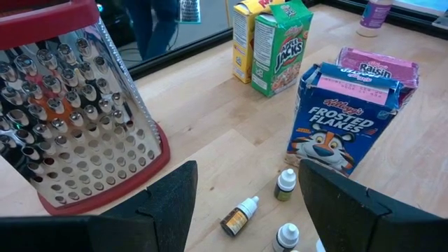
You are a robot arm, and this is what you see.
Which side of the small bottle seen at (239, 216) is the midpoint between the small bottle seen at (239, 216) and the grater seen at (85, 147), left or right? Answer: Left
Swinging the camera right or left would put the grater closer to the centre of view. Which is it? Answer: Left
Moving your eyes downward from the top of the picture, which do you hit first: the grater or the small bottle seen at (239, 216)? Answer: The grater
